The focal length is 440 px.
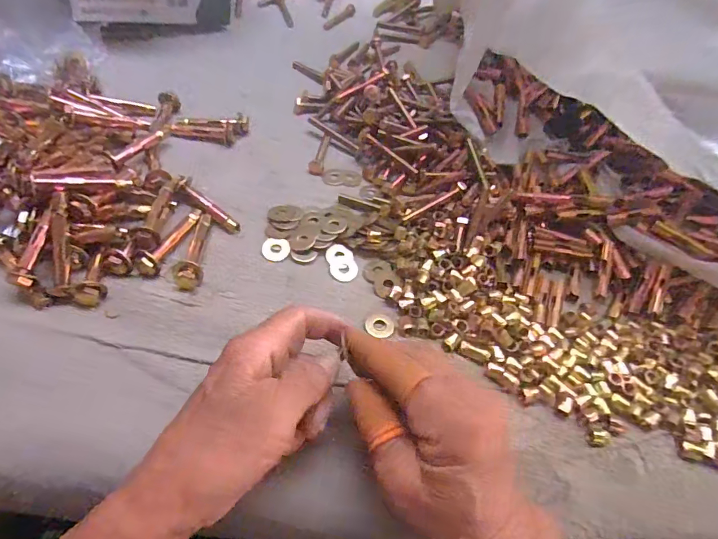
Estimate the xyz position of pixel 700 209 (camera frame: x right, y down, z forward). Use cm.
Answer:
(28.6, -5.0, 37.7)

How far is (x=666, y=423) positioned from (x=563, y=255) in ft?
0.441

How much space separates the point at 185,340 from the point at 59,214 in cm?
11.4

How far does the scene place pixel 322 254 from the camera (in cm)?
33.5

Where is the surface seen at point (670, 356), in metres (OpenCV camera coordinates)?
(0.216, 0.060, 0.312)

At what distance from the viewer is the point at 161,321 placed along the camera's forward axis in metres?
0.280

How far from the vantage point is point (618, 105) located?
0.300 m

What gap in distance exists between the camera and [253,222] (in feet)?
1.133

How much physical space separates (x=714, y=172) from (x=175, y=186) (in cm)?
36.9

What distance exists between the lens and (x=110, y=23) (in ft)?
1.440

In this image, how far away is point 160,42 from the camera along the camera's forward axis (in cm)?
46.8

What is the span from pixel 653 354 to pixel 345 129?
314mm

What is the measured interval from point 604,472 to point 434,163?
0.866ft

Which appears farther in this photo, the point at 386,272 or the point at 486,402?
the point at 386,272

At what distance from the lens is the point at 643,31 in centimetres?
28.7

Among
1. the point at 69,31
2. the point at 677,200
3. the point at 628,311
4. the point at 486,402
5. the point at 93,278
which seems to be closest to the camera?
the point at 486,402

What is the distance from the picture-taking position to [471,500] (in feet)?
0.627

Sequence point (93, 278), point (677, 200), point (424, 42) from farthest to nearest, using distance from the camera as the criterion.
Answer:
1. point (424, 42)
2. point (677, 200)
3. point (93, 278)

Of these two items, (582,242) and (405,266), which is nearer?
(405,266)

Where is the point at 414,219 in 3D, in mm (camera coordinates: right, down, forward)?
(44, -41, 356)

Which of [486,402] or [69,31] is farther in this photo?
[69,31]

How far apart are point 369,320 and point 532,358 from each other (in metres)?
0.113

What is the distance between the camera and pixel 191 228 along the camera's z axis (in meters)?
0.324
